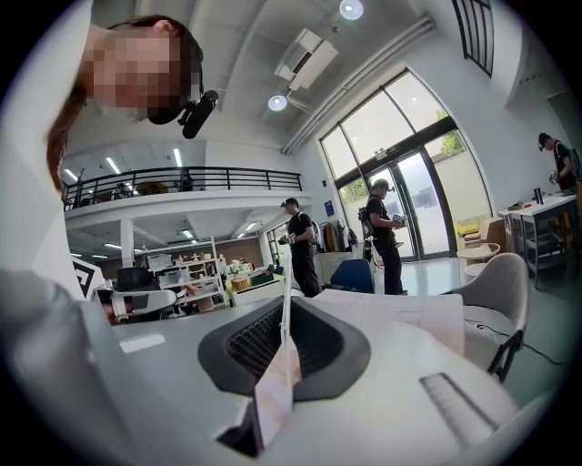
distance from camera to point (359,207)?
11.9 feet.
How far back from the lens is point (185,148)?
13.6 feet.
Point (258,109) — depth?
13.0 feet.
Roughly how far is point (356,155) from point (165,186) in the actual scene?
17.7 feet.
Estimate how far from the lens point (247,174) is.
13.2 feet.
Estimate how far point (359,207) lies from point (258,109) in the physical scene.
15.9 feet.
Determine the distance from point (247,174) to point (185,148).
10.3 feet.
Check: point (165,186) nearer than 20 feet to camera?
Yes.
